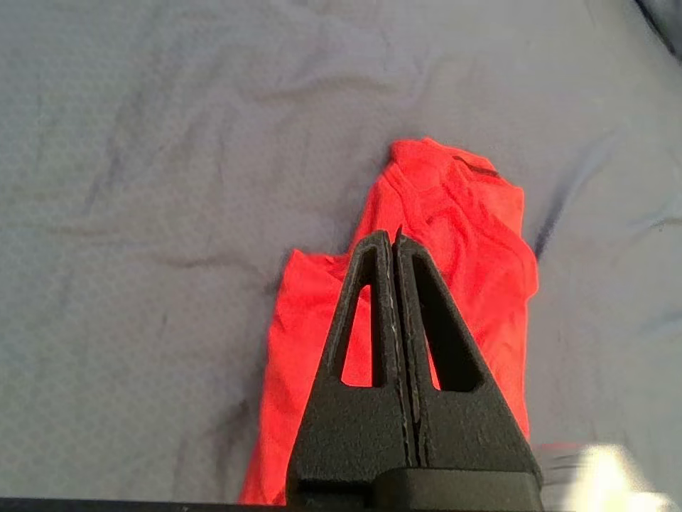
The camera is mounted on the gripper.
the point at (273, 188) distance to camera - 366mm
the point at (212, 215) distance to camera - 335mm
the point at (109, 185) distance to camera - 301mm
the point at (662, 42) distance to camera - 697mm
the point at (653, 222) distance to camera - 600mm
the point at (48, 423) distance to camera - 259mm
